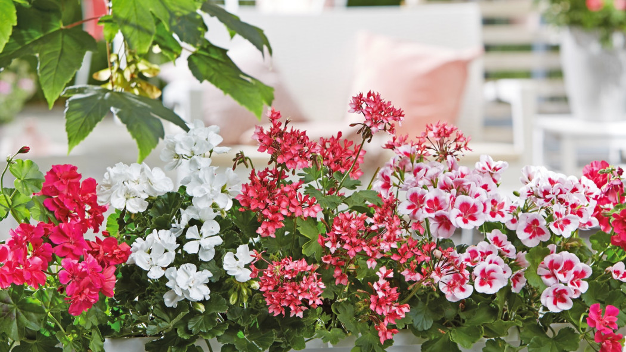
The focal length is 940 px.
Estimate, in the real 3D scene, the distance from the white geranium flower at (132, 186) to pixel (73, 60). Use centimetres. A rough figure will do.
20 cm.
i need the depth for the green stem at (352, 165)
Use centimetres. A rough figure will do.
106 cm.
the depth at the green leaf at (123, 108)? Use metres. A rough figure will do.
1.15 m.
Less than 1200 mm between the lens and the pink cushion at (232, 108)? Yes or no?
No.
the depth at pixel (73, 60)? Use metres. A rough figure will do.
1.14 m.
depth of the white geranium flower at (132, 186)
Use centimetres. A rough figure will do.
106 cm.
